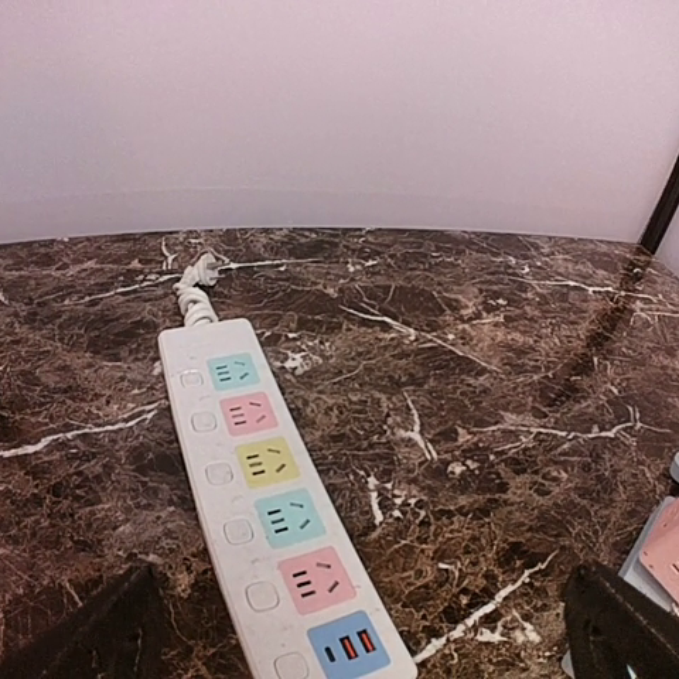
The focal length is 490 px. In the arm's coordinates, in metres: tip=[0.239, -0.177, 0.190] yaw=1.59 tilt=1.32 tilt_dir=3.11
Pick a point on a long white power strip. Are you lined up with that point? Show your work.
Long white power strip: pixel (303, 600)
Spot straight below the gripper: below the image
Error right in the image ≈ -0.005 m
Error up in the image ≈ 0.055 m
Image right, in the arm's axes = (cos(yaw), sin(yaw)) = (cos(1.59), sin(1.59)) = (-0.019, 1.000)
Image up, in the arm's axes = (-sin(yaw), cos(yaw)) = (-1.000, -0.019)
Move = error right * image right + error up * image up = -0.005 * (-0.019, 1.000) + 0.055 * (-1.000, -0.019) = (-0.055, -0.006) m
New position = tip + move = (0.239, -0.177) + (-0.055, -0.006) = (0.184, -0.183) m
Length of the move = sqrt((-0.055)^2 + (-0.006)^2) = 0.055 m
Lined up (within 0.02 m)? 0.055 >= 0.02, so no
